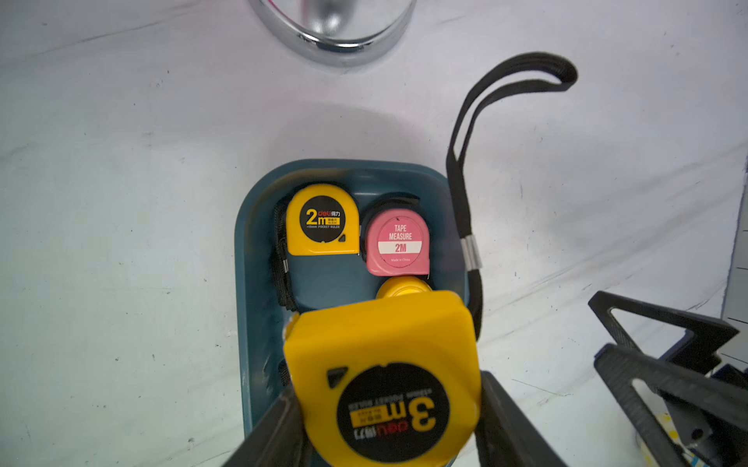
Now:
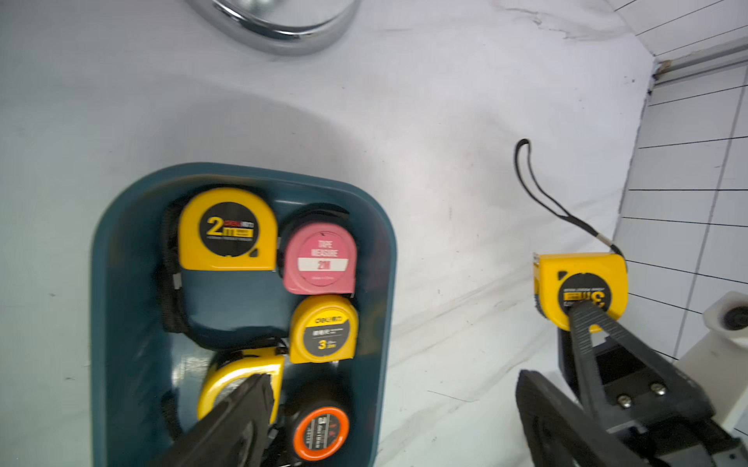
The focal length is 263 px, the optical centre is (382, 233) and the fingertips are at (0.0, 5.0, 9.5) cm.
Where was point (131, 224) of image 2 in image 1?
[257, 216]
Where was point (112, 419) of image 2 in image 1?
[251, 377]
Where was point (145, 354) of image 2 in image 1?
[267, 326]
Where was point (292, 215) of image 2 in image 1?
[370, 205]
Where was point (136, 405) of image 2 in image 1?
[264, 366]
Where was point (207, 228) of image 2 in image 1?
[306, 218]
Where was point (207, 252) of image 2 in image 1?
[307, 239]
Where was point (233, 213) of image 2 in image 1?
[324, 205]
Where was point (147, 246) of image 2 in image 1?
[265, 238]
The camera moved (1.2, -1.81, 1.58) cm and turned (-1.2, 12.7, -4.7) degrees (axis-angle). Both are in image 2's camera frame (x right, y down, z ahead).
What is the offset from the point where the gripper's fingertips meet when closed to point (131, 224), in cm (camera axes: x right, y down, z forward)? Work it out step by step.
Match in image 1: (257, 216)
Lens distortion: small
Without the rotation = (257, 216) rotated by (1.2, -12.7, 4.7) degrees = (178, 193)
Parallax in x = 178 - 131 = 47 px
Pixels from centre = 178 - 382 = -204 px
Depth = (focal length * move right - pixels from centre * move ahead) / parallax = (263 * 1.2 - (-204) * 1.58) / 47 = (315.6 - (-322.32)) / 47 = 637.92 / 47 = 13.6 cm
Right of the camera = (x - centre x) * depth / focal length = (131 - 382) * 13.6 / 263 = -13.0 cm
Down from the camera = (y - centre y) * depth / focal length = (224 - 233) * 13.6 / 263 = -0.5 cm
From the fingertips = (right, down, depth) - fingertips = (-13.0, -0.5, 13.6) - (0.0, 5.0, 9.5) = (-13.0, -5.5, 4.1) cm
Between the fingers? no
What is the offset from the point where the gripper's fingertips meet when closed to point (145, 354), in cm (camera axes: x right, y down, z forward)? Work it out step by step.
Match in image 1: (267, 326)
Lens distortion: small
Without the rotation = (267, 326) rotated by (1.2, -12.7, 4.7) degrees = (181, 319)
Parallax in x = 181 - 145 = 36 px
Pixels from centre = 181 - 382 = -201 px
Depth = (focal length * move right - pixels from centre * move ahead) / parallax = (263 * 1.2 - (-201) * 1.58) / 36 = (315.6 - (-317.58)) / 36 = 633.18 / 36 = 17.6 cm
Right of the camera ≈ -16.0 cm
Down from the camera ≈ 7.6 cm
From the fingertips = (right, down, depth) - fingertips = (-16.0, 7.6, 17.6) - (0.0, 5.0, 9.5) = (-16.0, 2.6, 8.1) cm
Between the fingers? no
